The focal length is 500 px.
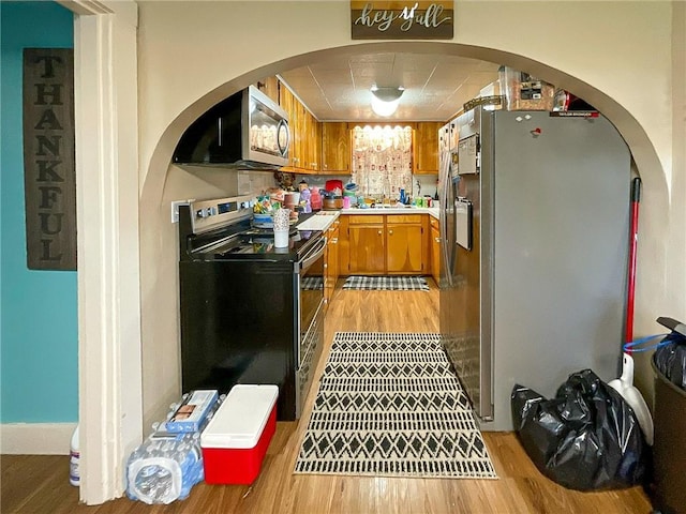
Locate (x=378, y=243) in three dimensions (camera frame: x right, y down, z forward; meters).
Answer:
(0.45, -0.17, 6.19)

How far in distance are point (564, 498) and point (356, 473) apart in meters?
0.80

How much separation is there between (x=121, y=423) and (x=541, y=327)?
1869mm

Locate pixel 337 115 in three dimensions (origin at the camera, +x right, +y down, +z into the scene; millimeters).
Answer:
(-73, -1755, 6145)

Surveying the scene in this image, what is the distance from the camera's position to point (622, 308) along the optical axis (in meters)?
2.31

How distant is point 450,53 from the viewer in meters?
2.17

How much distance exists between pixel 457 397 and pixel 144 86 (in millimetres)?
2202

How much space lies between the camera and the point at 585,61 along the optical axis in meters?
2.03

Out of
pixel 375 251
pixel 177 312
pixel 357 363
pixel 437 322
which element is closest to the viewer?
pixel 177 312

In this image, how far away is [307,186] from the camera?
602cm

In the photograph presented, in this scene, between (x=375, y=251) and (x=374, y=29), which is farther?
(x=375, y=251)

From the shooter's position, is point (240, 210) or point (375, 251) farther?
point (375, 251)

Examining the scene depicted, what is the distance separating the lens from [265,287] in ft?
8.16

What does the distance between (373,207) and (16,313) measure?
4814 millimetres

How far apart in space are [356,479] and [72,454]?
1126 millimetres

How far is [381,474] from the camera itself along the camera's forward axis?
6.70 feet

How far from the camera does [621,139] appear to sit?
2.25m

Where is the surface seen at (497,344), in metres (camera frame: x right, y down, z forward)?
(0.74, 0.42, 2.37)

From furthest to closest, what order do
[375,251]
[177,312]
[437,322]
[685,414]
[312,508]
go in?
1. [375,251]
2. [437,322]
3. [177,312]
4. [312,508]
5. [685,414]

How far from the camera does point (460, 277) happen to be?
2824 millimetres

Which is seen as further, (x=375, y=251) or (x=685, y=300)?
(x=375, y=251)

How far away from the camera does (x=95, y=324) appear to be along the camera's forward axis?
182 cm

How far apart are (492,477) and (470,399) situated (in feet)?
2.23
